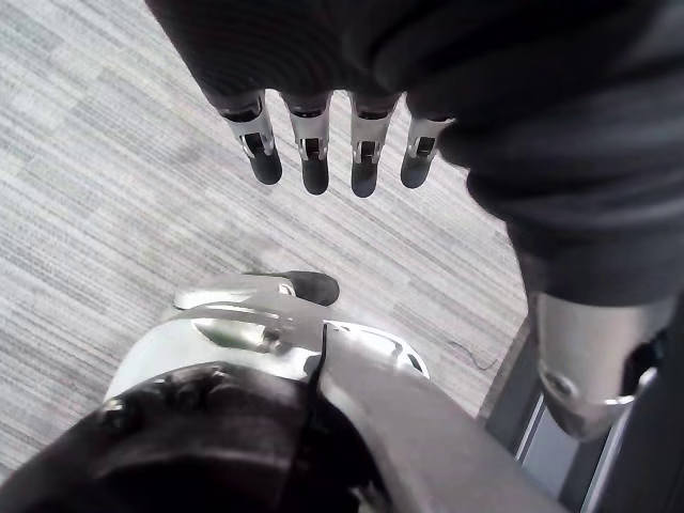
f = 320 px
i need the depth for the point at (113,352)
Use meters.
It's 0.511 m away.
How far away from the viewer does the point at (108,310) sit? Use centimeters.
I'd say 51.4 cm.
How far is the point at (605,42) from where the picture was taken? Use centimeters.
It's roughly 4.3 cm from the lens.
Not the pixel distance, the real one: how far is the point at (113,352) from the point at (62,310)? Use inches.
3.9 in or so.
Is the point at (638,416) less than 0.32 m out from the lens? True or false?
False.
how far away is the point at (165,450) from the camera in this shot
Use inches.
I'd estimate 3.6 in.
